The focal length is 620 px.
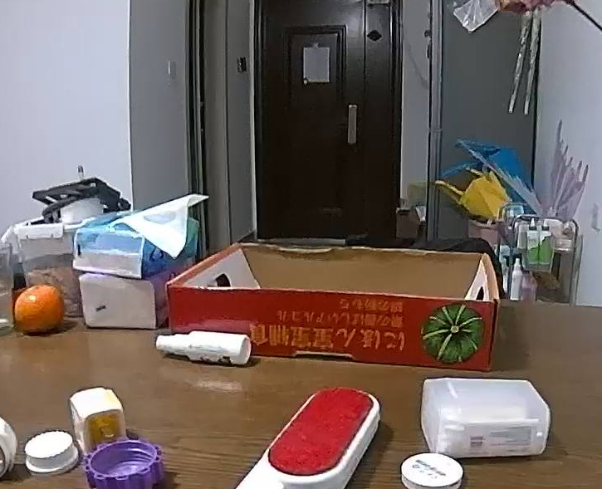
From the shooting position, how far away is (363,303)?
1.888 ft

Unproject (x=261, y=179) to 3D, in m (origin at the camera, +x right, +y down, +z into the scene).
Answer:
(-0.331, -0.544, 5.139)

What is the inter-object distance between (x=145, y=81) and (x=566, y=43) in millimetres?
2042

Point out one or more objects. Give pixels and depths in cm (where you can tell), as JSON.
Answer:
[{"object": "white bottle", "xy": [205, 347], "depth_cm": 59.1}, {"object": "red-and-white lint brush", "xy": [277, 484], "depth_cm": 34.9}, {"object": "clear plastic box", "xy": [483, 418]}, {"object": "round white lid", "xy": [431, 473], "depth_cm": 37.3}, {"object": "open red cardboard box", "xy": [335, 334], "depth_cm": 58.9}]

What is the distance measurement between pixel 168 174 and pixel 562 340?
307.5 centimetres

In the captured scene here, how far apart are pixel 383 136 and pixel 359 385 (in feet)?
14.884

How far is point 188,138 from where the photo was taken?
377.9cm

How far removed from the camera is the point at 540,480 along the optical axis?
374 mm

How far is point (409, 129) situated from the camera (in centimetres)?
487.3

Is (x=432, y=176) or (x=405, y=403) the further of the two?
(x=432, y=176)

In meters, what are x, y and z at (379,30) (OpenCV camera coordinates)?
(0.587, -1.751, 4.761)

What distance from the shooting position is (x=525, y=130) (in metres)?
3.088

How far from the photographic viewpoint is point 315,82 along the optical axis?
493.1 cm

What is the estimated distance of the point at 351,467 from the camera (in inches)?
14.84

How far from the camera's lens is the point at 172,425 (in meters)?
0.469

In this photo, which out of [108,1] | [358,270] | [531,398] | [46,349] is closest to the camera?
[531,398]

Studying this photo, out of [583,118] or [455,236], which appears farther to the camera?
[455,236]

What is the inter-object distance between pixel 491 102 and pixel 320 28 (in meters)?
2.182
